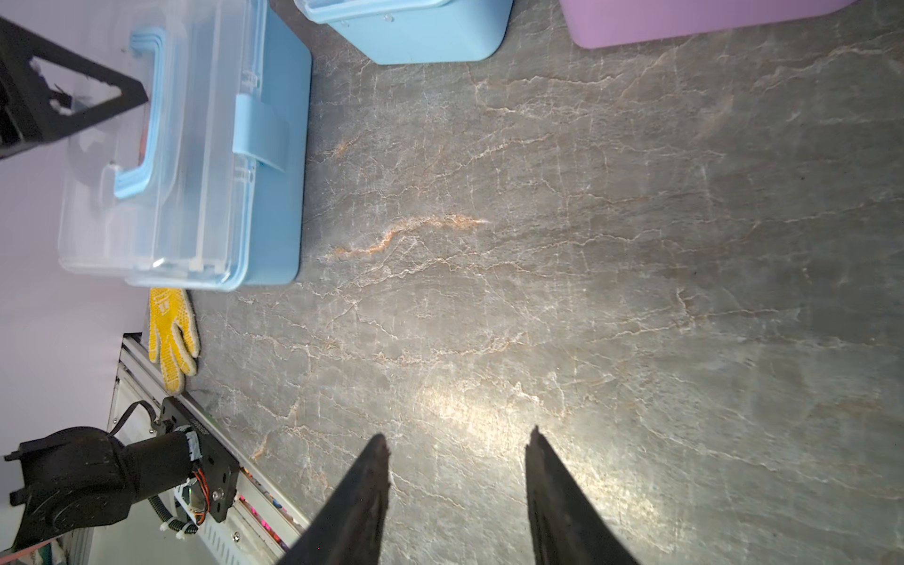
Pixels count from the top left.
Give the along-axis distance from the fingertip plane to the blue handle seen at (149, 38). Measure in millimeters. 249
How far is the blue handle seen at (149, 38) displaced sideways from the gripper fingers (millimeters)? Positive means right. -253
From the end effector's own viewpoint, up or down to point at the blue handle seen at (149, 38)? up
